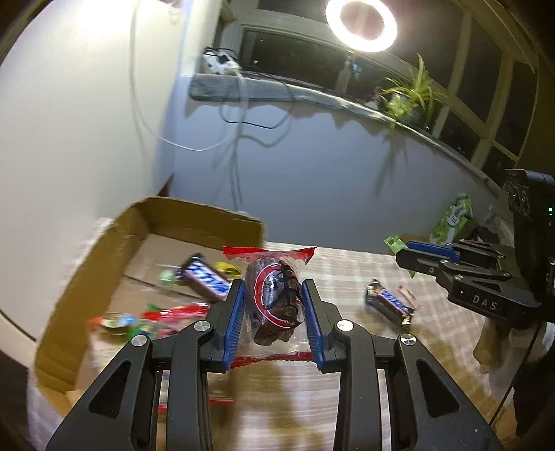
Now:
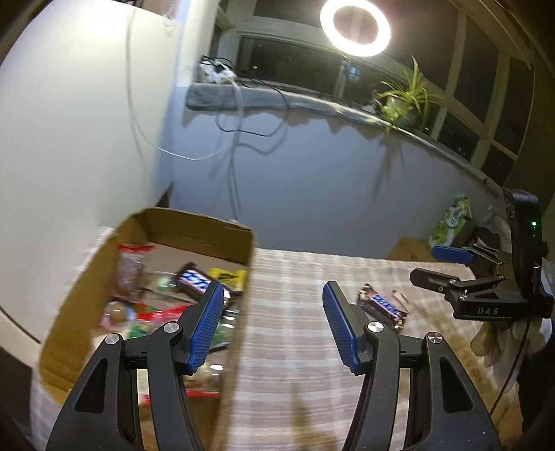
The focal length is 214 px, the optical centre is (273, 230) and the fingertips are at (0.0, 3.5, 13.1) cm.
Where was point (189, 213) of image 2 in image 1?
[194, 203]
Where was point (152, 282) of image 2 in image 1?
[154, 275]
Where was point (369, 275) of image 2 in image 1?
[376, 271]
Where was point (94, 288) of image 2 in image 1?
[92, 282]
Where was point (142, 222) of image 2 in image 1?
[143, 213]
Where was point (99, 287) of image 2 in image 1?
[97, 281]
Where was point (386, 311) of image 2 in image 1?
[394, 307]
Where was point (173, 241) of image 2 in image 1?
[175, 232]
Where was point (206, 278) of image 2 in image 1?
[213, 272]
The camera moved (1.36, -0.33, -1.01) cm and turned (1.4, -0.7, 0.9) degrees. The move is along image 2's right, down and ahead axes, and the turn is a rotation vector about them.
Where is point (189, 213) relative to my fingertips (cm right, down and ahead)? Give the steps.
In image 1: (194, 203)
Lens distortion: small
Corrected for the turn = (194, 203) rotated by (-1.4, 0.7, -0.9) degrees = (197, 210)
Parallax in x = 197 - 189 = 8 px, too small to triangulate
Depth by eye ≈ 24.9 cm
Right of the camera ≈ -10.4 cm
Down from the camera ≈ -2.1 cm
Offset = (right, down, depth) - fingertips = (-10.4, -2.1, 24.9) - (0.0, 3.5, 13.1) = (-10.4, -5.6, 11.8) cm
Would closing now pinch that exact spot? no
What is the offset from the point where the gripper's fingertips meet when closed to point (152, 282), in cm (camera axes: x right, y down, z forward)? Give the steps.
In image 1: (154, 275)
Lens distortion: too large to triangulate
Depth by eye ≈ 22.6 cm
Right of the camera ≈ -14.8 cm
Down from the camera ≈ 6.3 cm
Offset = (right, down, depth) - fingertips = (-14.8, 6.3, 22.6) - (0.0, 3.5, 13.1) = (-14.8, 2.8, 9.5) cm
Would closing now pinch that exact spot? no
